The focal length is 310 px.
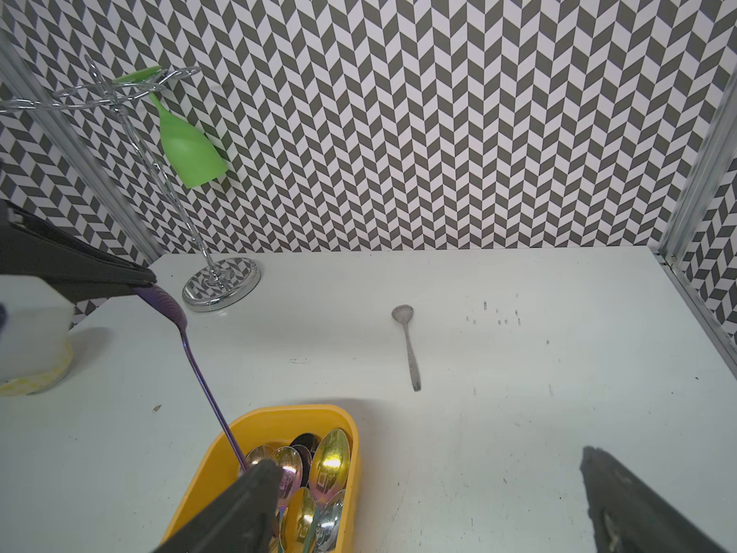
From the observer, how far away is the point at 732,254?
0.39 metres

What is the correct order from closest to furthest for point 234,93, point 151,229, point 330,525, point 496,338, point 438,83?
point 330,525, point 496,338, point 438,83, point 234,93, point 151,229

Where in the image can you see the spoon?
(163,300)

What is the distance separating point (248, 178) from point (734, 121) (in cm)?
82.2

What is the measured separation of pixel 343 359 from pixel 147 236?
2.142ft

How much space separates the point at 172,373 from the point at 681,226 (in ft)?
2.90

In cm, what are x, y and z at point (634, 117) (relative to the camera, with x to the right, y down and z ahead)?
(41.6, -23.3, 43.6)

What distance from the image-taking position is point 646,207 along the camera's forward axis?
1.638ft

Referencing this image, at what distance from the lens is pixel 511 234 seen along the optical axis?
0.60m

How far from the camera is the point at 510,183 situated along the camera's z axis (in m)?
0.54

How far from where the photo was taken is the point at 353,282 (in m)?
0.61

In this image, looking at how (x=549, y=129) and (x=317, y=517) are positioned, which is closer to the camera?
(x=317, y=517)

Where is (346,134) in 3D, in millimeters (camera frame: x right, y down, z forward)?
(-33, -235, 574)

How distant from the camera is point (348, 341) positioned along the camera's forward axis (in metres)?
0.50

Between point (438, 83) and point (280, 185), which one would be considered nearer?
point (438, 83)

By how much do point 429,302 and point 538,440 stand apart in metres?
0.26

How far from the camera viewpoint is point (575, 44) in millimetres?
413

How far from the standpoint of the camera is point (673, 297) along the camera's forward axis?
428mm
